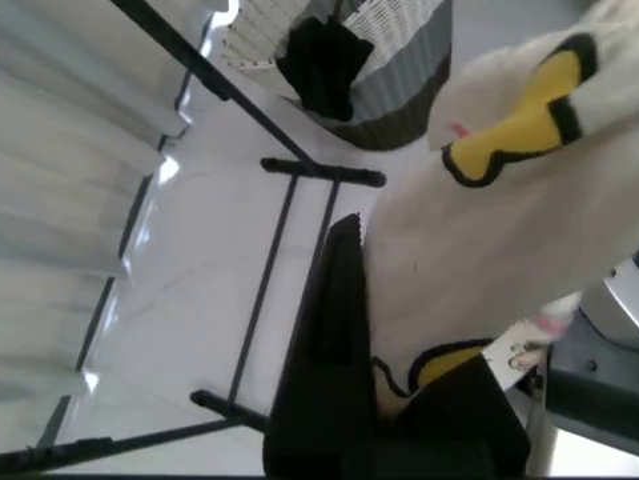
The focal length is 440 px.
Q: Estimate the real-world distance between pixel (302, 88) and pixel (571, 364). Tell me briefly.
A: The estimated distance from pixel (571, 364) to pixel (302, 88) is 67.7 centimeters.
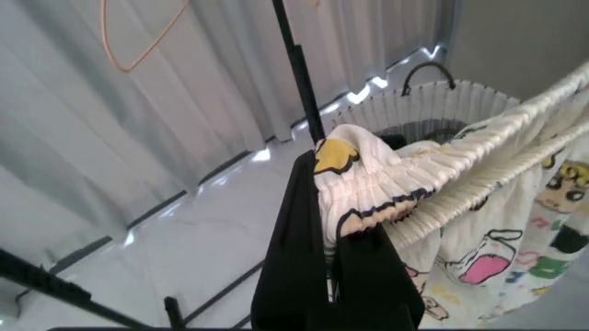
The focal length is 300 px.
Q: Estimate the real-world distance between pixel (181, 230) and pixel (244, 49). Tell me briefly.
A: The estimated distance from pixel (244, 49) to pixel (181, 230) is 85.0 centimeters.
